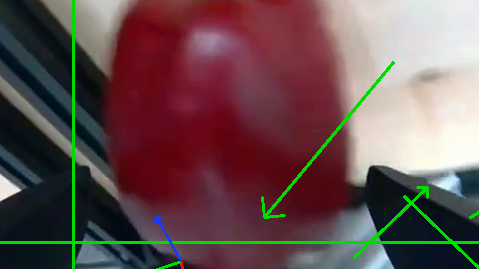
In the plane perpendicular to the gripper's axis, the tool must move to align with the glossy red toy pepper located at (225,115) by 0.2 inches left and 1.1 inches up.
